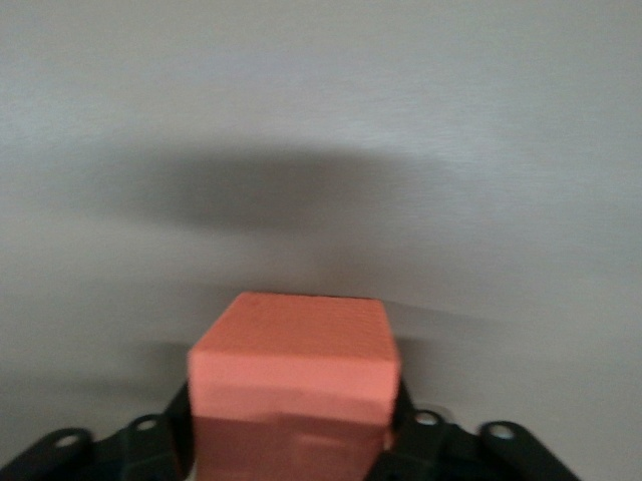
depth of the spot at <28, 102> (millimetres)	159
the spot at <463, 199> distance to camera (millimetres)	155
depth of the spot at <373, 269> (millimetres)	162
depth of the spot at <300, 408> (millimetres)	118
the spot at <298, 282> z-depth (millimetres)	165
